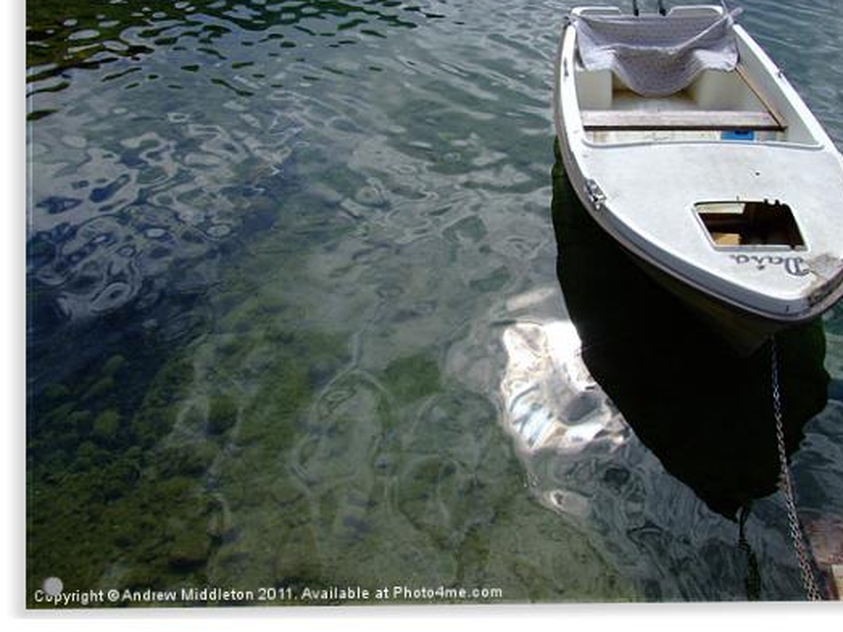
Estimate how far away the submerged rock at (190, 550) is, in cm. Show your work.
Edges: (171, 552), (210, 552)
Real size ≈ 26.8 cm
Size in pixels = 210 − 171 = 39 px
Focal length ≈ 750 px
Distance from the camera = focal length × real size / size in pixels = 750 × 26.8 / 39 = 515.4 cm
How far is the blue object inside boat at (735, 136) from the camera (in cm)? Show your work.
Edges: (720, 135), (755, 135)
Real size ≈ 36.5 cm
Size in pixels = 755 − 720 = 35 px
Distance from the camera = focal length × real size / size in pixels = 750 × 36.5 / 35 = 782.1 cm
